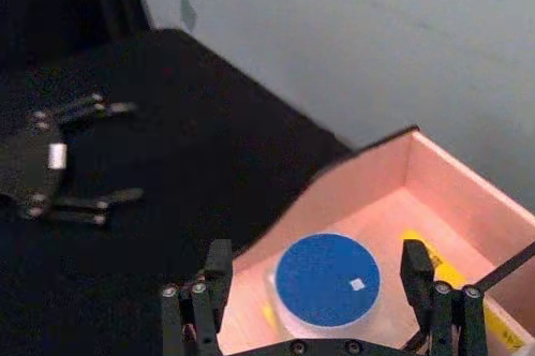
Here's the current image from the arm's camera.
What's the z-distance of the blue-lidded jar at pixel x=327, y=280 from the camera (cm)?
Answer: 20.5cm
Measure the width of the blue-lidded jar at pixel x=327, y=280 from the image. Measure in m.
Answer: 0.051m
